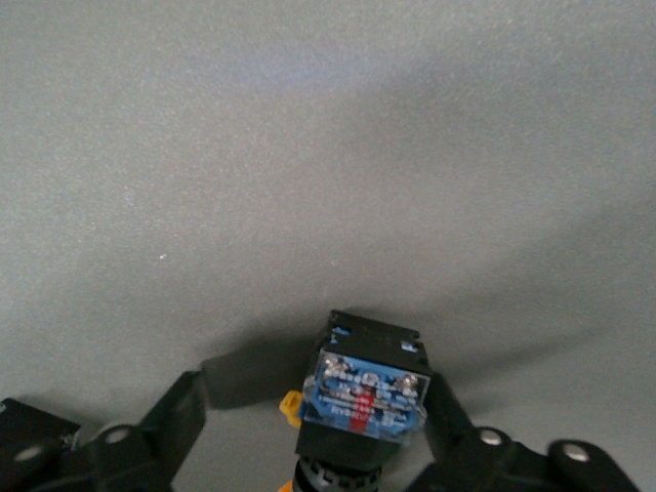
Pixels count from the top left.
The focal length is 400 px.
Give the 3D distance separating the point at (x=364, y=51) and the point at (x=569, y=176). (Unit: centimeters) About 7.4 cm apart.
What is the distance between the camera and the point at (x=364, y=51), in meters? 0.118 m.
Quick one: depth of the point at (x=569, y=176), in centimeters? I'd estimate 12.3 cm.
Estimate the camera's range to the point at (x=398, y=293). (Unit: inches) Close to 5.4 in.
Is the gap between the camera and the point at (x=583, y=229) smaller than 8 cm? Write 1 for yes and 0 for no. 0
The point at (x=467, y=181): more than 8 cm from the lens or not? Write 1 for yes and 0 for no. 1
